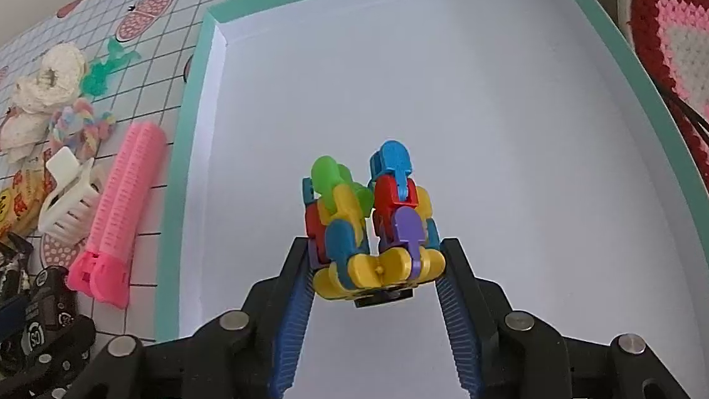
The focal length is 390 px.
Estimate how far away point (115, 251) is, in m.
0.160
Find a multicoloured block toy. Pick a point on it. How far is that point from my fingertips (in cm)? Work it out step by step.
Where the fingertips would meet: pixel (375, 253), depth ~ 12.9 cm
Multicoloured block toy: pixel (349, 272), depth ~ 9.2 cm
Ahead = object depth - fingertip depth = 9.2 - 12.9 = -3.7 cm
Right of the fingertips ~ -0.7 cm
Down from the fingertips ~ -0.6 cm
Total distance = sqrt(ahead**2 + right**2 + down**2) = sqrt((-3.7)**2 + (-0.7)**2 + (-0.6)**2) = 3.8 cm
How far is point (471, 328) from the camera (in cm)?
7.6
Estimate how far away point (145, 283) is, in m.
0.169
